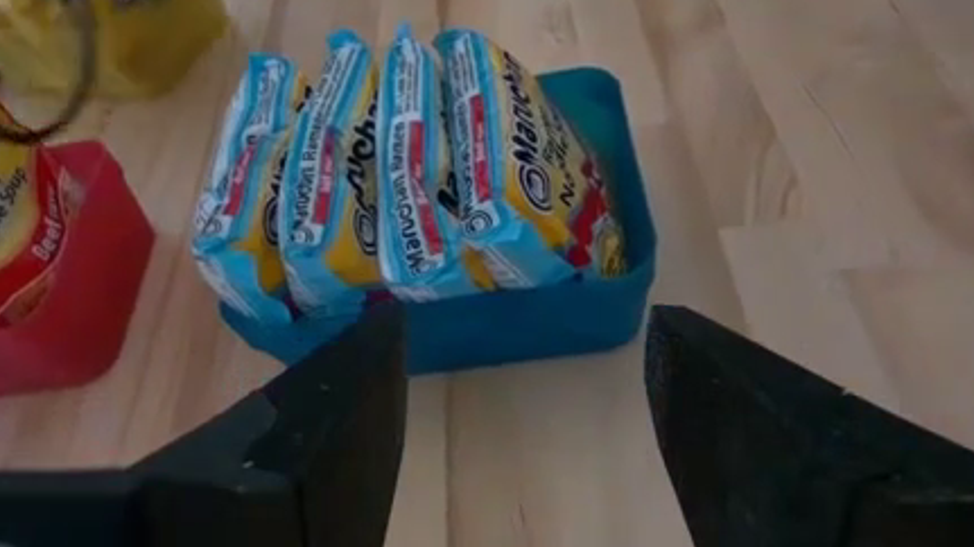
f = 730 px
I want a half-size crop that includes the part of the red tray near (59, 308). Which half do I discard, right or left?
right
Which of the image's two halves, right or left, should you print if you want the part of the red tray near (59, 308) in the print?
left
